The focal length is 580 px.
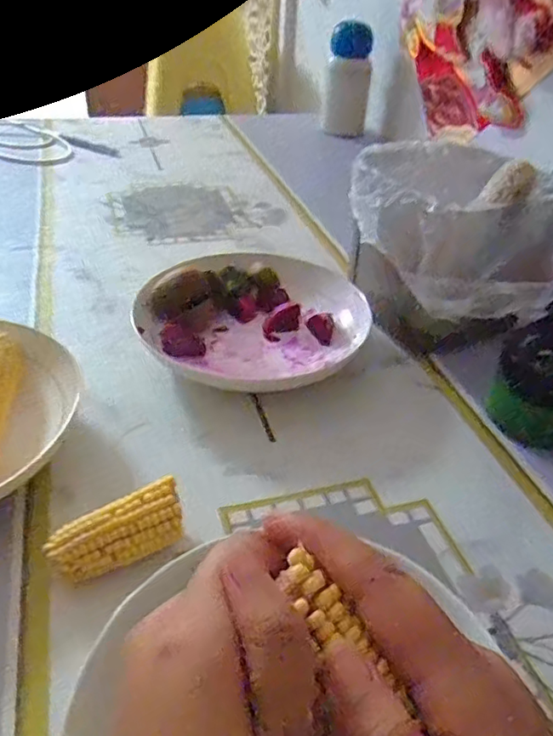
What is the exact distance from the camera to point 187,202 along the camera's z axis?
0.776 metres

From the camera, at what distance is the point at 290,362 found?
0.498 metres

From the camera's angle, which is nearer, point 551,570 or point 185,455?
point 551,570

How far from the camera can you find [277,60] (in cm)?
149.9

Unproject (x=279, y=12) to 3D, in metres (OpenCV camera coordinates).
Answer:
(0.007, -0.884, 1.431)

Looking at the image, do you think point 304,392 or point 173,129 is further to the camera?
point 173,129

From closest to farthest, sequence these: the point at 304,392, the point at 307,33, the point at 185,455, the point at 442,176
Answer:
the point at 185,455, the point at 304,392, the point at 442,176, the point at 307,33

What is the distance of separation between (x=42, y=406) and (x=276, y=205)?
0.471 meters

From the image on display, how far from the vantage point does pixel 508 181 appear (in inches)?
17.43

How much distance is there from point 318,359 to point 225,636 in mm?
348

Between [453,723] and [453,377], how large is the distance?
1.168ft

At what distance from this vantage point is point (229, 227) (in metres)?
0.725

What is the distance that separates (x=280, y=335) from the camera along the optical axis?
52.9 centimetres

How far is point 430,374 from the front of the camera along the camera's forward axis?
51.4 cm

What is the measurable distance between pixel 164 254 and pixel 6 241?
191mm

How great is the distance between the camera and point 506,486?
1.363 ft

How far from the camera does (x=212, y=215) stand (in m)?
0.749

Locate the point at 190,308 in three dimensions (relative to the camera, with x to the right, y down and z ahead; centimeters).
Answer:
(-7.7, -5.3, 51.7)

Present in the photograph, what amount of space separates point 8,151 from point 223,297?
0.581m

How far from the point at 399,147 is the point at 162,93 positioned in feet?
3.496

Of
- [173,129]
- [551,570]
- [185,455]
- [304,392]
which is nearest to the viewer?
[551,570]

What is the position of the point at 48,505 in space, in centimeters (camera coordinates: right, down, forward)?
(-14.8, 8.9, 37.2)

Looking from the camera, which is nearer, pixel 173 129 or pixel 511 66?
pixel 511 66
